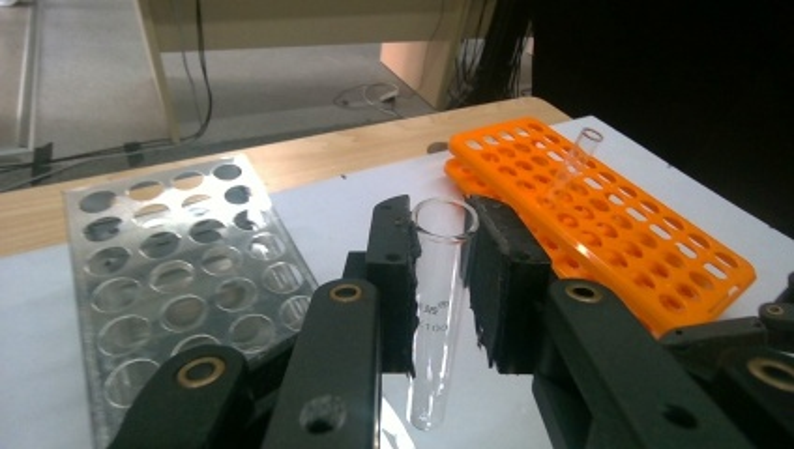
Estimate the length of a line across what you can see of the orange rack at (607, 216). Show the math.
Real span ≈ 24.4 cm
Edge pixels: (457, 135), (721, 313)
Apparent span = sqrt((721 - 457)^2 + (313 - 135)^2) = 318 px
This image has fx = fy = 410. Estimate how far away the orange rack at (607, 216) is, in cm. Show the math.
Depth = focal length * real span / apparent span = 410 * 24.4 / 318 = 31.5 cm
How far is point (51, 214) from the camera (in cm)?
33.1
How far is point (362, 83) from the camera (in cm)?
203.5
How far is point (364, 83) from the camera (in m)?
2.039
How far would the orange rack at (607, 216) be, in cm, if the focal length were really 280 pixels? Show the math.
Depth = focal length * real span / apparent span = 280 * 24.4 / 318 = 21.5 cm
